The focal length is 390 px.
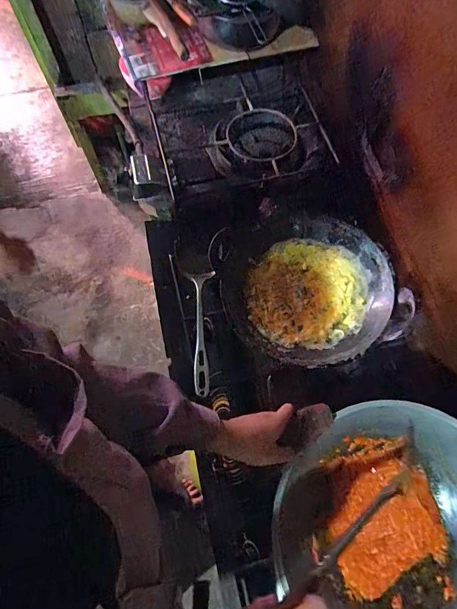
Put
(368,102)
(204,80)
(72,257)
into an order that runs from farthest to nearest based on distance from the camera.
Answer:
(72,257) > (204,80) > (368,102)

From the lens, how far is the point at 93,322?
1.561 meters

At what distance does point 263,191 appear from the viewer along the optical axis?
0.908m

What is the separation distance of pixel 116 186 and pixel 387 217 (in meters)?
1.218

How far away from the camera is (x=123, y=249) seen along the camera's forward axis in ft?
5.423

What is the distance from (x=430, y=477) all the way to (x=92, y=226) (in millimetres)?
1553

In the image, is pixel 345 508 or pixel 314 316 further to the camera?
pixel 314 316

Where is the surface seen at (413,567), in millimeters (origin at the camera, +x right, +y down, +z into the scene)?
(283, 402, 590)

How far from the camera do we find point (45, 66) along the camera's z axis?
122.9cm

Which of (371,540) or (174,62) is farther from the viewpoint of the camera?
(174,62)

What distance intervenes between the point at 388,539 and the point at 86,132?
1.550 meters

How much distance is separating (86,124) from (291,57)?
0.770 meters

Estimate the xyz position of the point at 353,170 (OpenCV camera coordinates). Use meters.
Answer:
(0.287, -0.308, 0.890)

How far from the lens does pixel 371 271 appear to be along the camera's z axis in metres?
0.732

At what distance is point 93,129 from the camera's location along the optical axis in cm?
144.3

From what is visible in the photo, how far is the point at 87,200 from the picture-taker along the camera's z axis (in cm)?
179.2

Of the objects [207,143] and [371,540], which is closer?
[371,540]

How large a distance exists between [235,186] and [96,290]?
35.87 inches

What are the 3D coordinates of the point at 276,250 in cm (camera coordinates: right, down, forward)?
(9.5, -10.8, 77.3)

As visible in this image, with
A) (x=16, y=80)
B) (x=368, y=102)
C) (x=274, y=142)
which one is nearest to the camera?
(x=368, y=102)

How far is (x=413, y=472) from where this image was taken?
61.3 cm

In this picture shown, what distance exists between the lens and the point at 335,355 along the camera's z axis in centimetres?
66.8

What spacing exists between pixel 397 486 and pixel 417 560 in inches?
6.05
